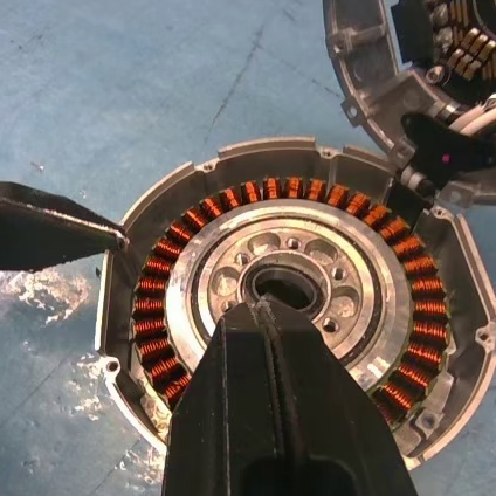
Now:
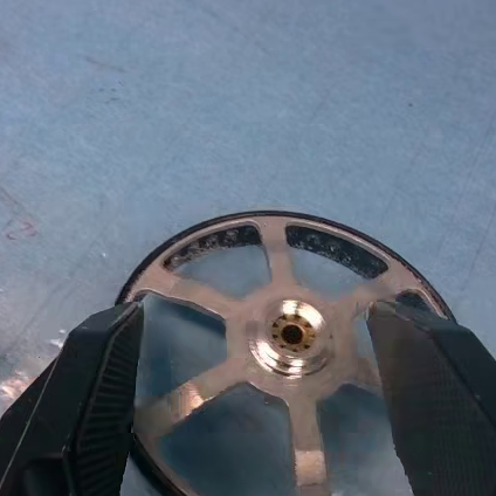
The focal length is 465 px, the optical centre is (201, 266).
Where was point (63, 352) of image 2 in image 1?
on the gripper
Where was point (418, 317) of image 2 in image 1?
on the gripper
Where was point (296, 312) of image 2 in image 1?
moved
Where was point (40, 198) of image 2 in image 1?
out of view
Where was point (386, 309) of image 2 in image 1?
on the gripper
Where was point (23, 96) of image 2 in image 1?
out of view
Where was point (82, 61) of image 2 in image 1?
out of view
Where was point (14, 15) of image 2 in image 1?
out of view
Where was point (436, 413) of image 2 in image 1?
on the gripper
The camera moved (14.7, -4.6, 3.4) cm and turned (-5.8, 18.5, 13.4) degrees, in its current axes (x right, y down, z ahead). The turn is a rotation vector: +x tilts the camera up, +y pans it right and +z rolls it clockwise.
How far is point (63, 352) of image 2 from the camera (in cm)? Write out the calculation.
Same point in image 1: it moves with the camera, so can't triangulate
Estimated depth ~ 7.5 cm
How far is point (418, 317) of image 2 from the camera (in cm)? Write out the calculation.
Same point in image 1: it moves with the camera, so can't triangulate
Estimated depth ~ 8.5 cm
